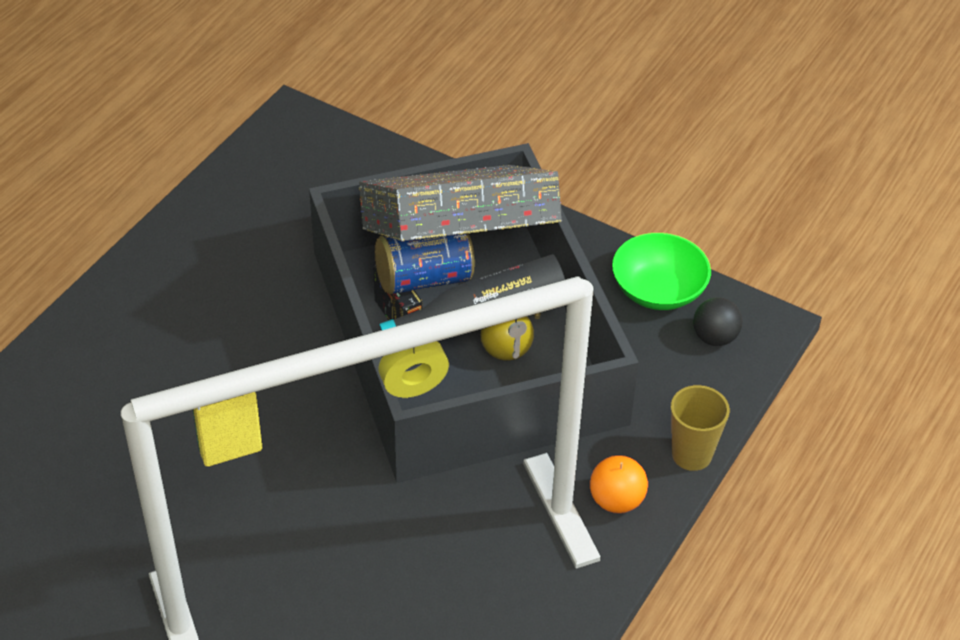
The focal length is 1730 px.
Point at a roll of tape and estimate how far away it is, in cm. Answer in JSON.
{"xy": [416, 377], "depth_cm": 176.8}
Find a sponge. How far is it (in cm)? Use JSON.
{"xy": [228, 429], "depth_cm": 170.1}
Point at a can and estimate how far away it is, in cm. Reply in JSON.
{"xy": [423, 262], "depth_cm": 213.6}
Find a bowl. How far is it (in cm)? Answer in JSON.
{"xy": [661, 270], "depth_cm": 230.0}
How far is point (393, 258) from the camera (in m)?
2.125
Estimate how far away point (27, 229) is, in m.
3.570
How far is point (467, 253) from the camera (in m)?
2.153
